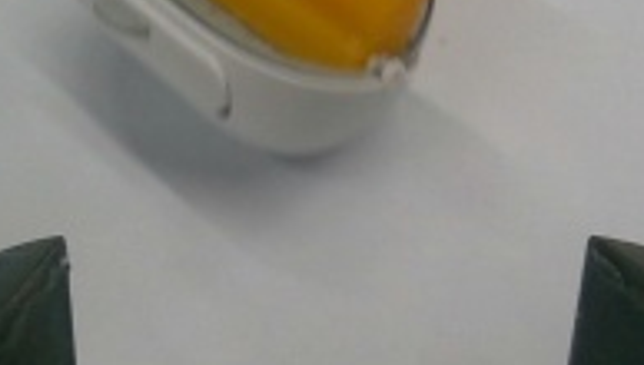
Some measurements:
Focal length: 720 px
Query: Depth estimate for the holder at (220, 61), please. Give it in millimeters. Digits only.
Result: 212
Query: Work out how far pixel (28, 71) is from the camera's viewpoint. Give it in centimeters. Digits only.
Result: 27.5
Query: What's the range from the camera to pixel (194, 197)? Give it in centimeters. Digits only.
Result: 24.6
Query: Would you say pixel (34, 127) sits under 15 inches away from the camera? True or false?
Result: True.
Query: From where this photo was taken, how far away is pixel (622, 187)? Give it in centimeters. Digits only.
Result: 25.4
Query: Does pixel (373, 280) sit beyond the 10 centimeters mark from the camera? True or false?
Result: True.
